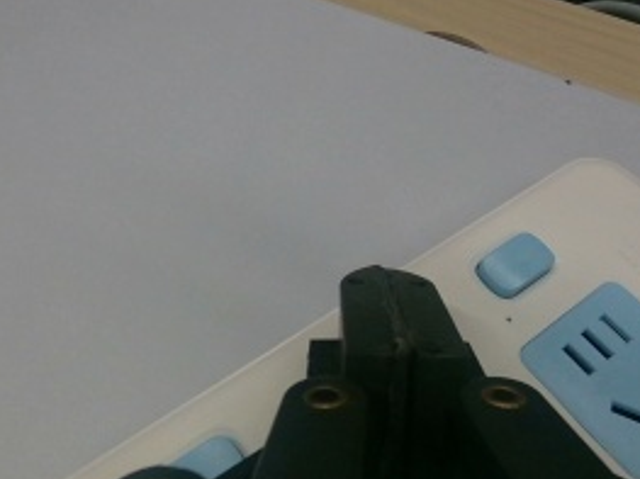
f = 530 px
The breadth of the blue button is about 0.011 m.
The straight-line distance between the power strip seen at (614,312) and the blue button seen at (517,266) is 0.024 m.
